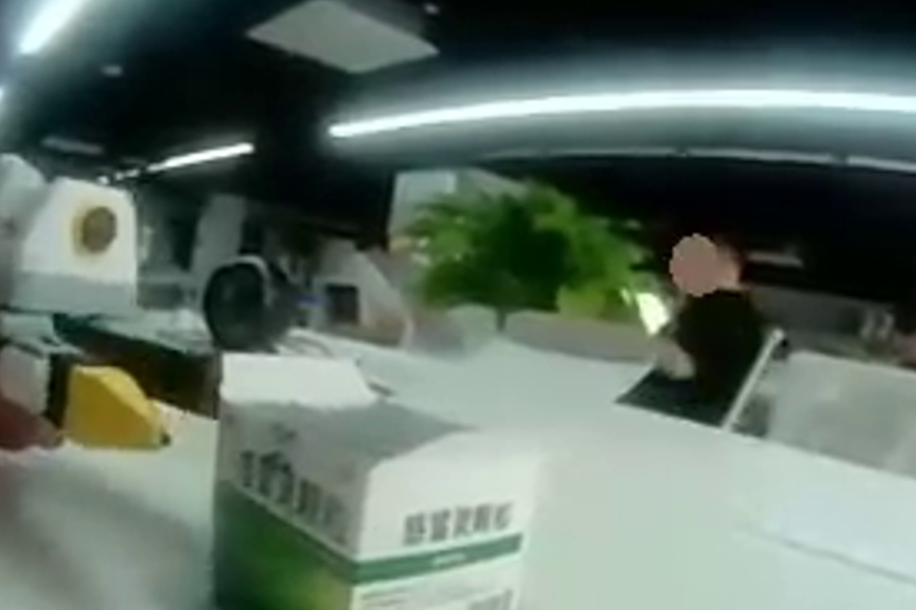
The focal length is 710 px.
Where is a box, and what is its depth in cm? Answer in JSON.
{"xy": [374, 518], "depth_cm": 18.3}
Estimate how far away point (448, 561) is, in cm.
20.9
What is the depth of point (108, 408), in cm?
21.0
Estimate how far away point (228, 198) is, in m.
4.860
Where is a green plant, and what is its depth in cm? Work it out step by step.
Position in the image: (524, 248)
Edge pixels: (413, 241), (642, 256)
Apparent size = sqrt((642 - 413)^2 + (256 - 241)^2) = 229 px
Actual size: about 31.7 cm
Depth = focal length * actual size / apparent size = 710 * 31.7 / 229 = 98.3 cm
